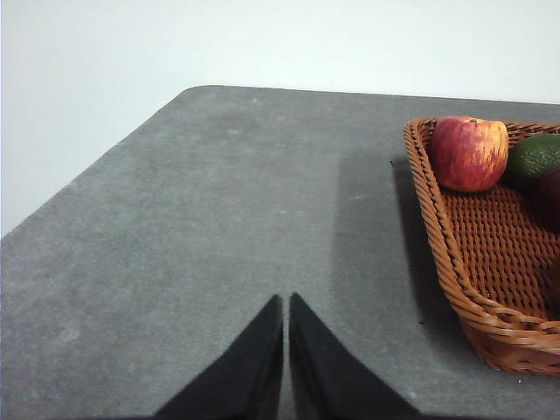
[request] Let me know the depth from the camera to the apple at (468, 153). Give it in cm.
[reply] 35.6cm
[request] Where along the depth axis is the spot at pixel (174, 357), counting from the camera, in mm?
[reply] 240mm
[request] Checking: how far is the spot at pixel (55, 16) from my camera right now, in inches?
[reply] 27.1in
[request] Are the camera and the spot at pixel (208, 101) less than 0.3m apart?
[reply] no
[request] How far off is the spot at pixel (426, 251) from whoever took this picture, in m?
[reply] 0.328m
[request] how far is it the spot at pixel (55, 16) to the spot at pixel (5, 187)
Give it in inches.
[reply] 15.4in
